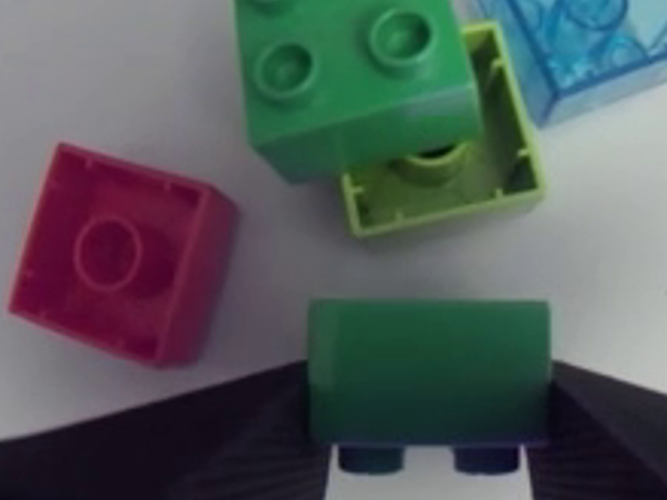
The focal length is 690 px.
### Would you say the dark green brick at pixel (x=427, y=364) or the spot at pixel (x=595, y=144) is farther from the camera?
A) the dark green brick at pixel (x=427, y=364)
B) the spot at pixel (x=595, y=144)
B) the spot at pixel (x=595, y=144)

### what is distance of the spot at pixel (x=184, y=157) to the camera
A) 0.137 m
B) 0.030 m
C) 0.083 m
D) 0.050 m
A) 0.137 m

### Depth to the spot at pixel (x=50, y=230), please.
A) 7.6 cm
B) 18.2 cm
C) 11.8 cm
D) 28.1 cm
C) 11.8 cm

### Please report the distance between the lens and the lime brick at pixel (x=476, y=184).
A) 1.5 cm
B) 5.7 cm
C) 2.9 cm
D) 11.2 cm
D) 11.2 cm

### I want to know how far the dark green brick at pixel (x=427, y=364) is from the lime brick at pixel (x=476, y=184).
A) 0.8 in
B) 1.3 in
B) 1.3 in

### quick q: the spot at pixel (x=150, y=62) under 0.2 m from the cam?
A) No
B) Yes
B) Yes

